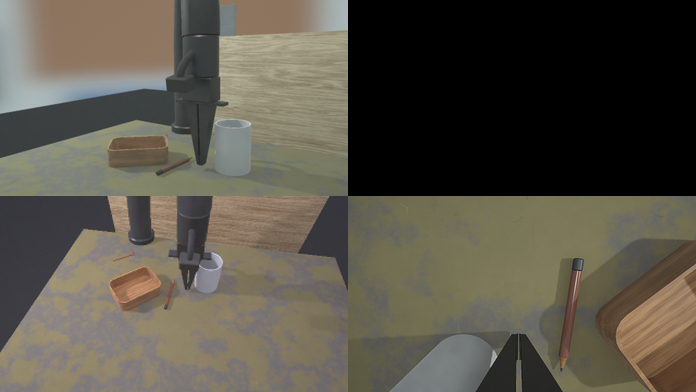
[INFO] estimated depth of the pen seen at (x=570, y=310): 15.8 cm
[INFO] the tray seen at (x=657, y=324) depth estimate: 16.8 cm
[INFO] sensor-to-point at (x=549, y=333) distance: 17.0 cm
